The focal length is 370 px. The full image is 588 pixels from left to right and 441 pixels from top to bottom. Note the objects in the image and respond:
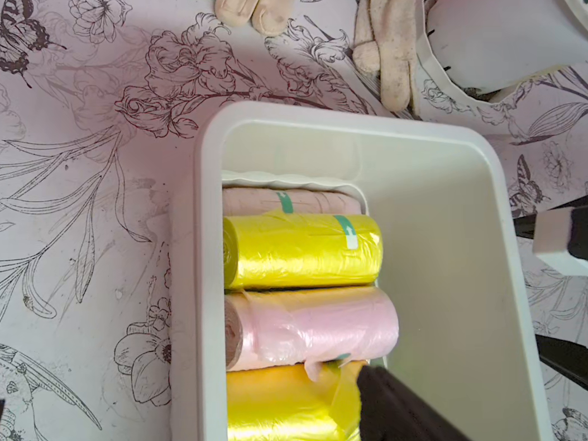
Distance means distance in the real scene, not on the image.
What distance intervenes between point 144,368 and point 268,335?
0.372ft

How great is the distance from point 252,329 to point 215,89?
0.208m

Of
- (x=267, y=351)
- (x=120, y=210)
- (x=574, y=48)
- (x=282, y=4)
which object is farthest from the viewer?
(x=574, y=48)

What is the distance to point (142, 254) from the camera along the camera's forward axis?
29.1 cm

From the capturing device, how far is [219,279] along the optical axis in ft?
0.579

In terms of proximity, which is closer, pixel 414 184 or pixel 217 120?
pixel 217 120

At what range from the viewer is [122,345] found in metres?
0.277

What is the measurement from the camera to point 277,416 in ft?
0.835

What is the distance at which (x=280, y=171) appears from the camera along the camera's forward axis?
29.0cm

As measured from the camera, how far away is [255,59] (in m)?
0.368

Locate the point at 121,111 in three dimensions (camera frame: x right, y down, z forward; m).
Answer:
(-0.145, -0.087, 0.289)

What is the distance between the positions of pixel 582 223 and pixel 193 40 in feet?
0.986

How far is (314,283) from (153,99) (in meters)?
0.194

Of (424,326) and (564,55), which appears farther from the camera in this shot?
(564,55)

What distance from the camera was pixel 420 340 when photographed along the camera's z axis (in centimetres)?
33.5

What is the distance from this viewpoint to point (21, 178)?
0.794ft

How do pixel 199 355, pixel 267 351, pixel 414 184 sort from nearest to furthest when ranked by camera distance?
pixel 199 355
pixel 267 351
pixel 414 184

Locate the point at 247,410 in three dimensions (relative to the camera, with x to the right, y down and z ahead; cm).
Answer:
(-3.1, 10.9, 24.6)

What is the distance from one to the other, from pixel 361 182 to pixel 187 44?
7.64 inches

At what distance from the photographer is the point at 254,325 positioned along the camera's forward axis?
0.245 m

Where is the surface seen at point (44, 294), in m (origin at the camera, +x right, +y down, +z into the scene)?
(-0.183, 0.054, 0.247)

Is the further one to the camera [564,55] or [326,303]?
[564,55]
